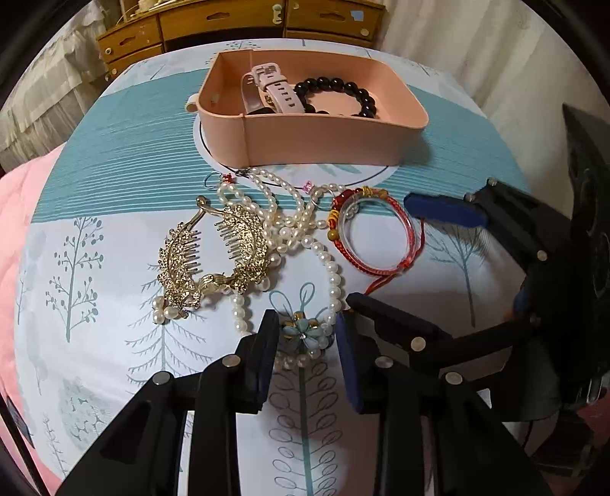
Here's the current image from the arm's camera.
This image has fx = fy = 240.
<question>how far the spot at (296, 187) from the spot at (413, 109)
Report lengths in inches.</question>
<answer>roughly 5.1 inches</answer>
<question>What's the distance to the spot at (413, 109) from the camera position, in inches?</question>
<answer>roughly 6.2 inches</answer>
<question>If you stretched a string from the spot at (450, 111) straight to the spot at (436, 159), how long would it be, in inches?</question>
<answer>roughly 5.6 inches</answer>
<question>Which is nearest the camera out of the spot at (436, 159) and the spot at (467, 292)?</question>
<answer>the spot at (467, 292)</answer>
<question>Is the spot at (406, 79) further away from the camera than the spot at (175, 185)? (yes/no)</question>
<answer>yes</answer>
